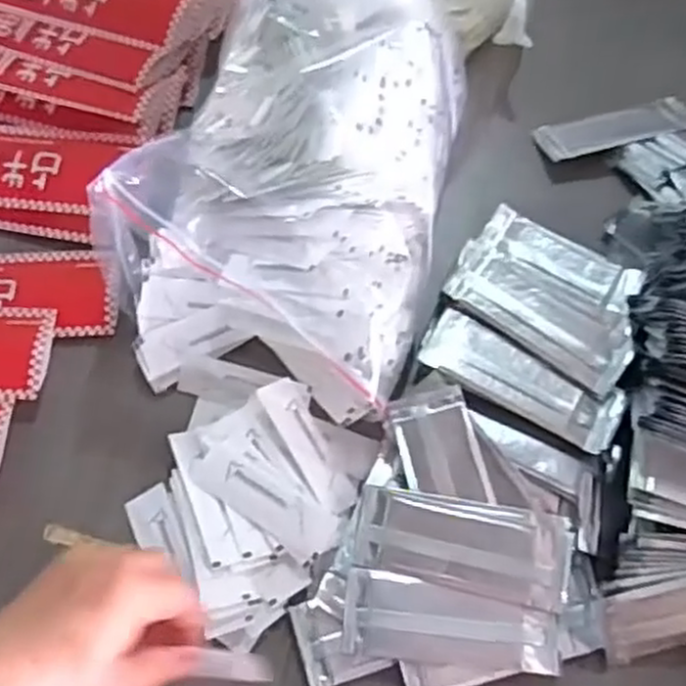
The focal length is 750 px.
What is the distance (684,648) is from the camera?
18.27 inches

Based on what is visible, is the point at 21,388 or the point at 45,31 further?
the point at 45,31

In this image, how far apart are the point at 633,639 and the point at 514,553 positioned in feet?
0.255

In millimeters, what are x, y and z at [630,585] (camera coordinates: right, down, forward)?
(159, 136, 444)

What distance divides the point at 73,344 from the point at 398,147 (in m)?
0.267

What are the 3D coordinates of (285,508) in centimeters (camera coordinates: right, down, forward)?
(-3.8, 10.1, 46.5)

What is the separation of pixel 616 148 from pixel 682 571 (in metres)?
0.337

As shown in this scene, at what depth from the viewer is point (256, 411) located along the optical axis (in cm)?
48.7

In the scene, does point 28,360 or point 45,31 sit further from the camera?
point 45,31

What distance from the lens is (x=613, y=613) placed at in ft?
1.460

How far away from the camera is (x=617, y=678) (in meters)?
0.456

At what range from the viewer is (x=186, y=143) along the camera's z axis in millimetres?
508

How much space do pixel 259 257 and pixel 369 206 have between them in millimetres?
81

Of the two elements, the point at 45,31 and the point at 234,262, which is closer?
the point at 234,262

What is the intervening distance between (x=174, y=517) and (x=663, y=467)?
0.293 meters

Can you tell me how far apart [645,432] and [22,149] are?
0.494 metres

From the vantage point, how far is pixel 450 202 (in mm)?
613

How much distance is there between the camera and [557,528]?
0.468 meters

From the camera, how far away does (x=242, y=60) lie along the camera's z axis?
528 mm

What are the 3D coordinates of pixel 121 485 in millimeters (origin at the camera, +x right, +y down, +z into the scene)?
(-148, 94, 486)

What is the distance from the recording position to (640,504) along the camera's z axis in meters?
0.457
